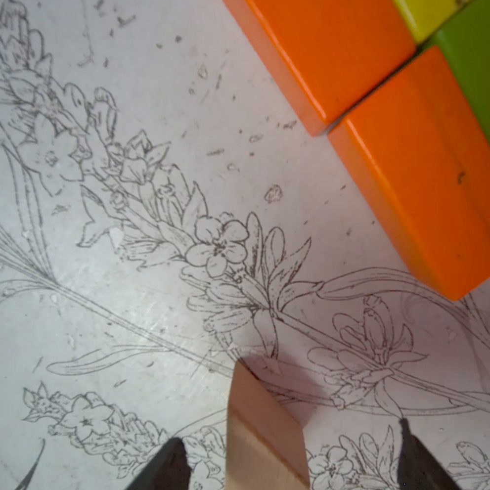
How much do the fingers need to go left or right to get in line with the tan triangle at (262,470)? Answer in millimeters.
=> 10 mm to the left.
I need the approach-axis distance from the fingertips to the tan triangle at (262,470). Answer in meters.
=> 0.007 m.
